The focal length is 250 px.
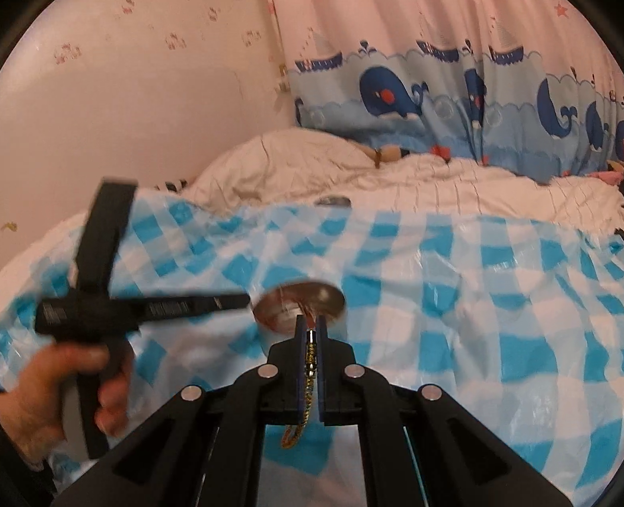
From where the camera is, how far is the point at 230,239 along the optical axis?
1.854 feet

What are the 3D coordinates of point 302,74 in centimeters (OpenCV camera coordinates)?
(-4.0, -74.4, 82.0)

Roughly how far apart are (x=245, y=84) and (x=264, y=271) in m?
1.16

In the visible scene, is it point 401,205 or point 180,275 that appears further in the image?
point 401,205

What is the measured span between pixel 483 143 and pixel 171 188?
1.15 meters

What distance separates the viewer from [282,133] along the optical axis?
3.068 ft

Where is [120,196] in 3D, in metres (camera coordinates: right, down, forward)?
(-0.124, -0.039, 0.120)

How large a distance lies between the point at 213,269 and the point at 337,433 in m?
0.30

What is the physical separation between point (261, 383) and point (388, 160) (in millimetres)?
901

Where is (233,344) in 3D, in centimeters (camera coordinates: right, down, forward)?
(-9.2, 10.7, 26.4)

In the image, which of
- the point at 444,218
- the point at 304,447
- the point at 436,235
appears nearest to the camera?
the point at 304,447

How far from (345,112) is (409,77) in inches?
12.16

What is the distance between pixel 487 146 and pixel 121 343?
1.01 m

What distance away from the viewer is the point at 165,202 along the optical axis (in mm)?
472

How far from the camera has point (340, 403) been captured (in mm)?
66

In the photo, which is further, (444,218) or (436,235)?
(444,218)

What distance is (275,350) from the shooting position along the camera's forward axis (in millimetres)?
95

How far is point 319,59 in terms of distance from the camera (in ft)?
2.54

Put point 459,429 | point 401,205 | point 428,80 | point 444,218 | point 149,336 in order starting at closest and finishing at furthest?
point 459,429, point 149,336, point 444,218, point 401,205, point 428,80

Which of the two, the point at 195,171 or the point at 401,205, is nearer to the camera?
the point at 401,205

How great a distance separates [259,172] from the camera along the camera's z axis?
78.6cm

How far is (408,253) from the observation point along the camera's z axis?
0.34m

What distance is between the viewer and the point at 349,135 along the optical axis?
36.83 inches
